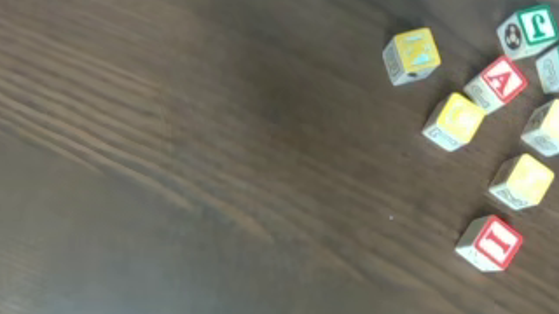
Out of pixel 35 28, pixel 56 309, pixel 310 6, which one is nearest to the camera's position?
pixel 56 309

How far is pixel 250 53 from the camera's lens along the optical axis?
45.2 cm

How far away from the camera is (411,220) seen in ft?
1.441

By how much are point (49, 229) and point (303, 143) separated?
0.645 ft

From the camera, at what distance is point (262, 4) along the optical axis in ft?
1.519

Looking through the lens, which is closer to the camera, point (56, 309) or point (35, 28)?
point (56, 309)

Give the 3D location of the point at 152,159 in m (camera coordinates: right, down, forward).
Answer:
(-0.094, 0.003, 0.423)

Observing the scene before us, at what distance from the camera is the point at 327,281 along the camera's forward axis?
42.0 centimetres

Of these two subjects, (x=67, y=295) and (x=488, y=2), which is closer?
(x=67, y=295)

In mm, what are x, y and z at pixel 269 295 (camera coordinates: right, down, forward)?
(-7, 103, 412)

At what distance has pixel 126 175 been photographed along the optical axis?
41.7cm

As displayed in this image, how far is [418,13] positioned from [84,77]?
27.0 centimetres

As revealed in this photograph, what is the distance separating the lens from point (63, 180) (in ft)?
1.347

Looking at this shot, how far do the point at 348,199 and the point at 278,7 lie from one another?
0.532 feet

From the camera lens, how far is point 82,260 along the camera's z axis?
0.400m

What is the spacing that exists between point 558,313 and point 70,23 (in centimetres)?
43.9

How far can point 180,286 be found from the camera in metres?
0.404

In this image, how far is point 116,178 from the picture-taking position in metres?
0.416

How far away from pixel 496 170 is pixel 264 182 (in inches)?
7.41

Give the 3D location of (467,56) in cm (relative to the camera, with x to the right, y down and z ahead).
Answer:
(15.4, -8.1, 47.7)

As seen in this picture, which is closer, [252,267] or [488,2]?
[252,267]

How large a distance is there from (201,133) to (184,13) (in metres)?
0.097

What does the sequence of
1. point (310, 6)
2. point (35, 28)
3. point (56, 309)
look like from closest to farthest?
point (56, 309) → point (35, 28) → point (310, 6)
